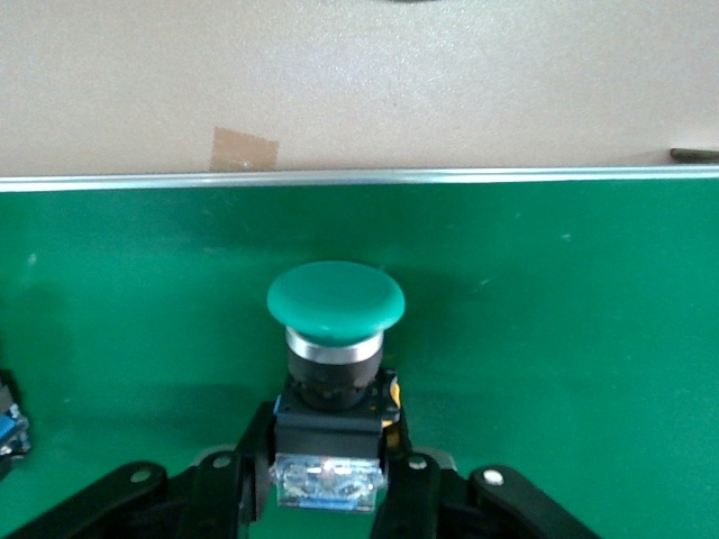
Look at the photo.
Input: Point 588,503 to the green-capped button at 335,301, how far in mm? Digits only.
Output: 132
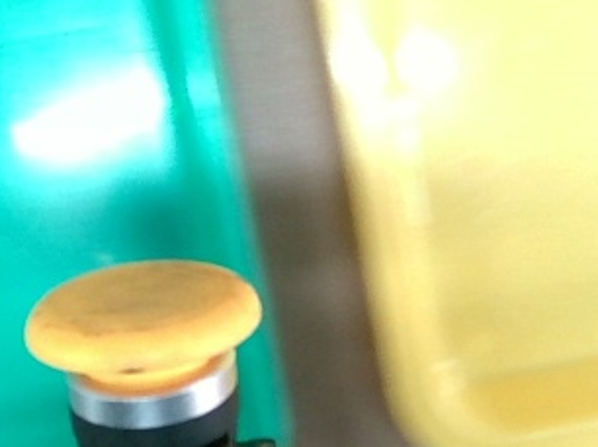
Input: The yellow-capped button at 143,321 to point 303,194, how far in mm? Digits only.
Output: 147
